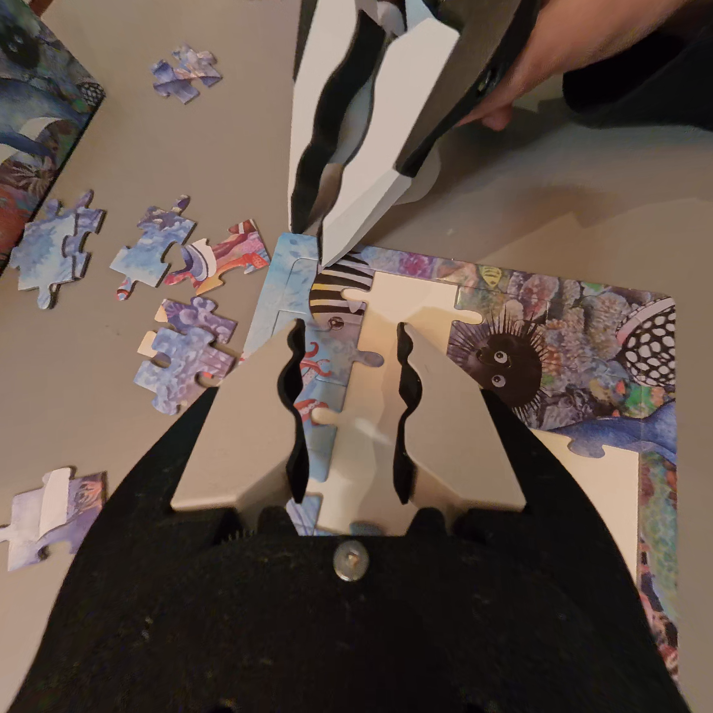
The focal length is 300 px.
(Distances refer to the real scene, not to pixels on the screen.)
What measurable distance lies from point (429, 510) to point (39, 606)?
20.0 centimetres

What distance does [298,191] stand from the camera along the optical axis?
154mm

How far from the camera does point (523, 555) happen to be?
54mm

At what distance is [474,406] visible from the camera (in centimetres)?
8.7

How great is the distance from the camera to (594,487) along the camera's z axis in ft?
0.452

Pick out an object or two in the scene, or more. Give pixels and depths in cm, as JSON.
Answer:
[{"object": "picture box", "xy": [31, 96], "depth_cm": 18.0}, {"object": "puzzle board", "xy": [409, 305], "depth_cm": 16.4}]

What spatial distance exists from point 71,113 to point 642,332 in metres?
0.370

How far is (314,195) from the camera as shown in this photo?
16.2 cm

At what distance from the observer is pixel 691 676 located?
0.120m

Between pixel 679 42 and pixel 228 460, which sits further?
pixel 679 42

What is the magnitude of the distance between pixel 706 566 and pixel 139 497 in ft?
0.706

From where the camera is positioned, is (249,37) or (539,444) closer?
(539,444)

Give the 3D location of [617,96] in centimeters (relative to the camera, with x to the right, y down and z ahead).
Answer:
(14.3, -14.2, 16.4)

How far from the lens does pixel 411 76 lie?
10.4 cm

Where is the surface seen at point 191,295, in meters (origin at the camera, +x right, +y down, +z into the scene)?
(-0.096, -0.036, 0.174)

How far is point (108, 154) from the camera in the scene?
202 millimetres

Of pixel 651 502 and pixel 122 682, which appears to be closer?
pixel 122 682

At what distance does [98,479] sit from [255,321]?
111 mm
